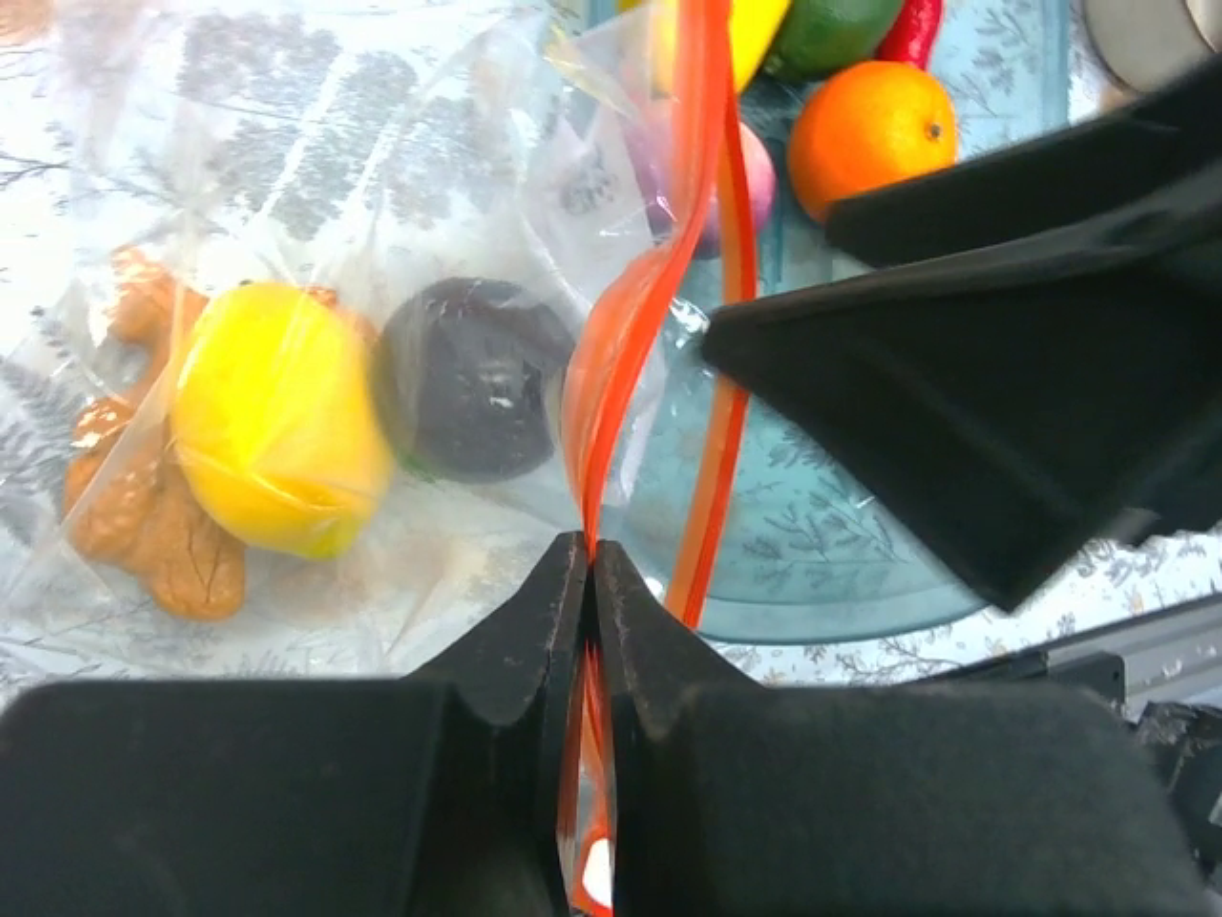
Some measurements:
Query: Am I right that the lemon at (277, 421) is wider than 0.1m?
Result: No
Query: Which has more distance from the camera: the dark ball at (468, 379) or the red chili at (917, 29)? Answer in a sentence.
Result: Comparing the dark ball at (468, 379) and the red chili at (917, 29), the more distant object is the red chili.
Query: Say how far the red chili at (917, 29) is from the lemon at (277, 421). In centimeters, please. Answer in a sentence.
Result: The red chili at (917, 29) and the lemon at (277, 421) are 36.0cm apart.
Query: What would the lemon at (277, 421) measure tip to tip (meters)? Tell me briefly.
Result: The longest measurement of the lemon at (277, 421) is around 0.088m.
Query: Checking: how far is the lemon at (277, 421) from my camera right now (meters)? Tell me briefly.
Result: The lemon at (277, 421) sits 0.225m from the camera.
